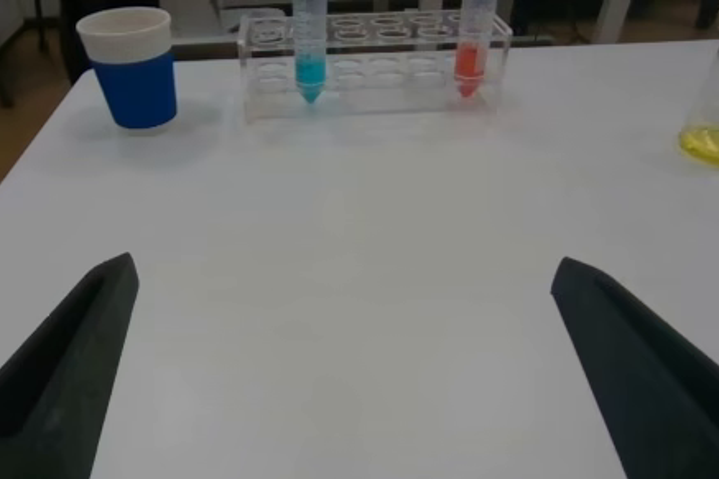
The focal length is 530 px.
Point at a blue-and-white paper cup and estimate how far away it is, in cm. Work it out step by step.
Pixel: (142, 89)
Edges: (94, 70), (171, 65)
Size in the image = √((171 − 94)² + (70 − 65)²) = 77 px
Real size ≈ 6.5 cm
Distance = focal length × real size / size in the image = 530 × 6.5 / 77 = 44.7 cm
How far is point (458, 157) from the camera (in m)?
0.443
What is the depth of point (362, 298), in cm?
32.5
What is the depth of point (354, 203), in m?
0.398
